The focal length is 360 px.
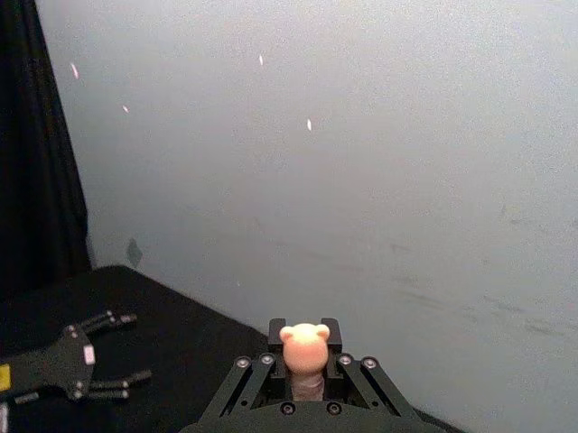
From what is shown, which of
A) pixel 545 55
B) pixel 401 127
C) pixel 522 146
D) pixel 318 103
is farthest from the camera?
pixel 318 103

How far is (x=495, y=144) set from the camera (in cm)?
34.8

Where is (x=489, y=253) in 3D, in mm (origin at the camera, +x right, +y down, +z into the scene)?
(218, 39, 379)

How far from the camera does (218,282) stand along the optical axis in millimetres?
678

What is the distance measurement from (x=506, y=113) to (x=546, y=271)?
16.3 cm

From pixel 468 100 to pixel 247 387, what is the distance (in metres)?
0.35

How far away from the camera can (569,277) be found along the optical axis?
1.123 feet

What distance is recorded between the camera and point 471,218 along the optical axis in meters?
0.38

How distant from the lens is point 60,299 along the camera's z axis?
0.72 metres

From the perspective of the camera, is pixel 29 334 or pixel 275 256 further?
pixel 29 334

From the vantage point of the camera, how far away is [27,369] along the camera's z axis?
1.143ft

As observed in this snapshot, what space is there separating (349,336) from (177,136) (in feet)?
1.46

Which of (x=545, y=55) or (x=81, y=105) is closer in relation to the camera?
(x=545, y=55)

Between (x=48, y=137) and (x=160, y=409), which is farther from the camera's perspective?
(x=48, y=137)

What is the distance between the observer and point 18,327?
647mm

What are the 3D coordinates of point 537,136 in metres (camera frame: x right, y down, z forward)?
(0.232, -0.074, 0.326)

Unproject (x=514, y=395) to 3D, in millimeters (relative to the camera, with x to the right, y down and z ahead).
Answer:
(259, 204, 401)

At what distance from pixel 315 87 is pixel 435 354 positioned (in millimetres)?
371

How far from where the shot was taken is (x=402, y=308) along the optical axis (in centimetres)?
45.8

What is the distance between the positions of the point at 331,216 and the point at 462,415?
30.2 cm

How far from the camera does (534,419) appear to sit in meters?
0.40

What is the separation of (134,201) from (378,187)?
569 mm

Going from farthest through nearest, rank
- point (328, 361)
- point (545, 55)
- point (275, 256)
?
point (275, 256), point (545, 55), point (328, 361)
